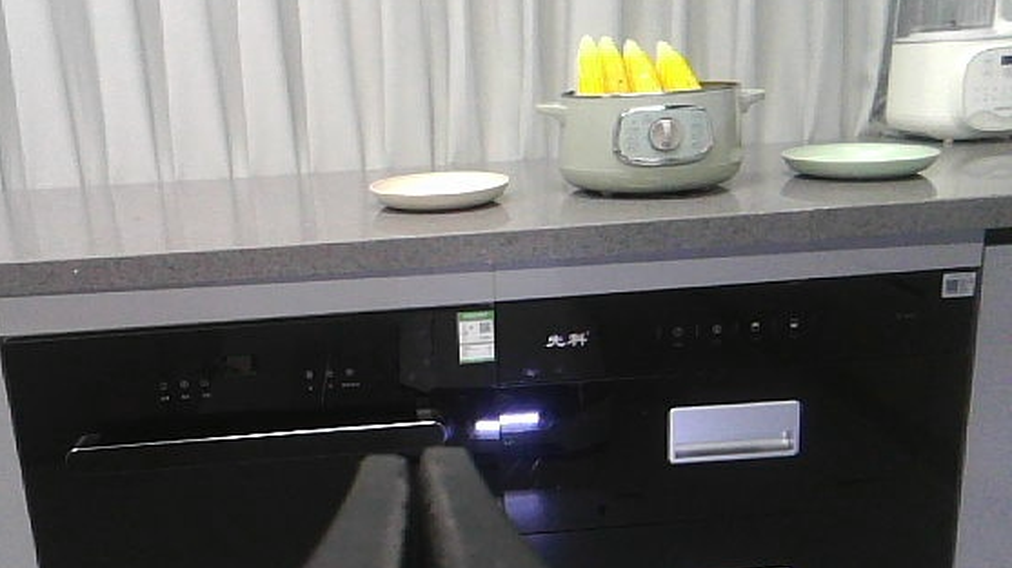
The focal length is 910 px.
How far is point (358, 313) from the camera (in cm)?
107.5
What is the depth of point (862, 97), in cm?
164.9
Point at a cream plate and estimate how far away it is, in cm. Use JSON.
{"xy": [420, 193], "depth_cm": 128.5}
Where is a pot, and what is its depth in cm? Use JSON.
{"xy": [631, 142], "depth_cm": 114.0}
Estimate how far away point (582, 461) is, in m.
1.140
